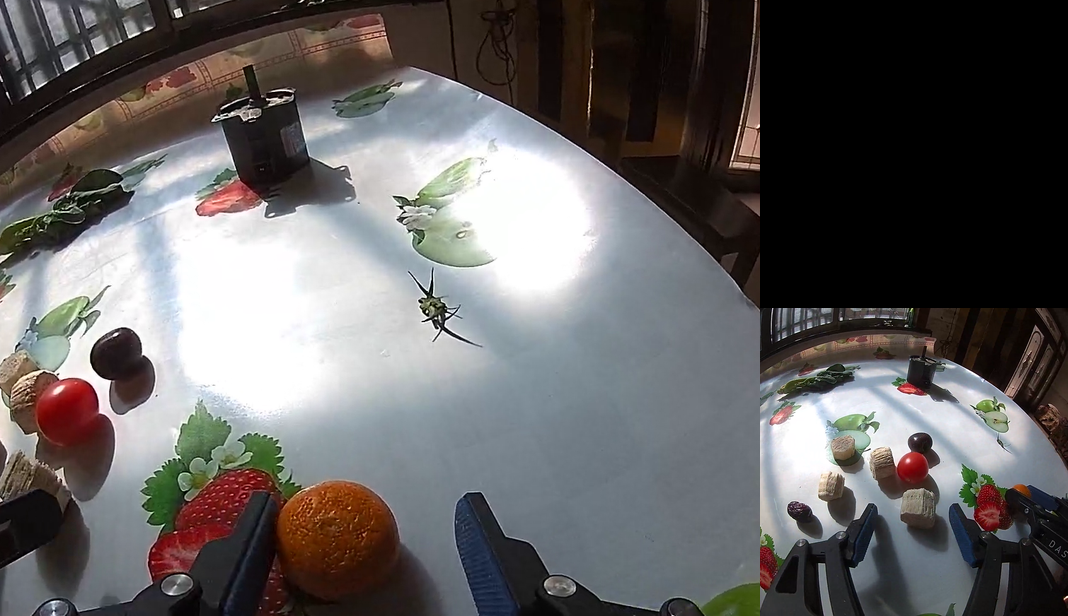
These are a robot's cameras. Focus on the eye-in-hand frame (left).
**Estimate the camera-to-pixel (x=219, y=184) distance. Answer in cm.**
32.0 centimeters

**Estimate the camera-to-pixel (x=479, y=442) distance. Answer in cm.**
13.3 centimeters

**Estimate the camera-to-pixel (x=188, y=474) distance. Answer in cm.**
13.6 centimeters

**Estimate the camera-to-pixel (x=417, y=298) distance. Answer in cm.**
18.7 centimeters

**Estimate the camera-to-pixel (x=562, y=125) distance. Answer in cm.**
110.3 centimeters

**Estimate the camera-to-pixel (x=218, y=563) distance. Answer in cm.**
7.4 centimeters

